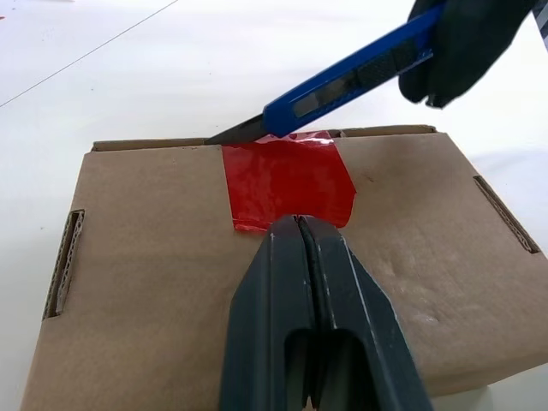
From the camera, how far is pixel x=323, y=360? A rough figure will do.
6cm from the camera.

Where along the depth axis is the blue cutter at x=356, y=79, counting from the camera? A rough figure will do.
About 13cm from the camera.

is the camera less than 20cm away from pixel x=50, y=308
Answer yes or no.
yes

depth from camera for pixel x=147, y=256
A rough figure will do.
Roughly 10cm from the viewpoint.

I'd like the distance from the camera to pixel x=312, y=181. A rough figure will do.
The camera is 12cm from pixel x=312, y=181.

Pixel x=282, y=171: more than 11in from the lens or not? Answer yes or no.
no

